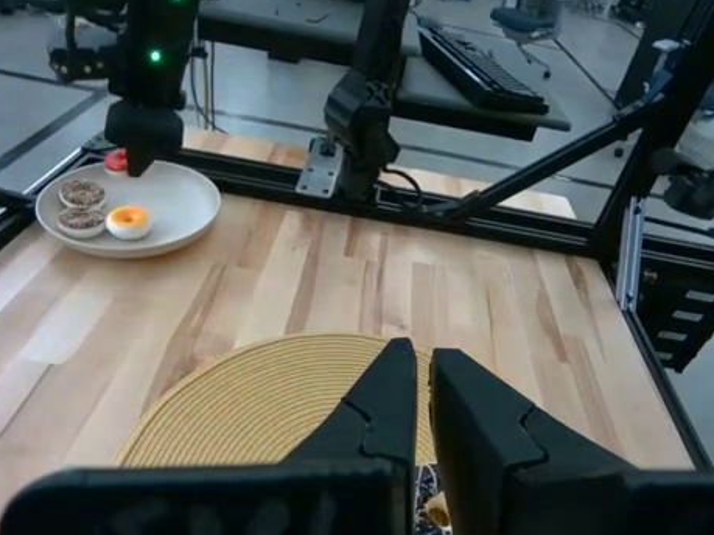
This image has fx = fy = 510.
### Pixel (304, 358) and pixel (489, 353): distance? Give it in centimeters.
19.7

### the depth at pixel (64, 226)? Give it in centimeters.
56.6

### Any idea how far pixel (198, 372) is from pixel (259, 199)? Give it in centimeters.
30.6

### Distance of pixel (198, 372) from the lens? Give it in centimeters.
45.8

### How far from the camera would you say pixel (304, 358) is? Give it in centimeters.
48.9

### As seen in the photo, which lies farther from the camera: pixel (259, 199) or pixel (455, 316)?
pixel (259, 199)

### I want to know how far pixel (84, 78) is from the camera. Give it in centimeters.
46.4

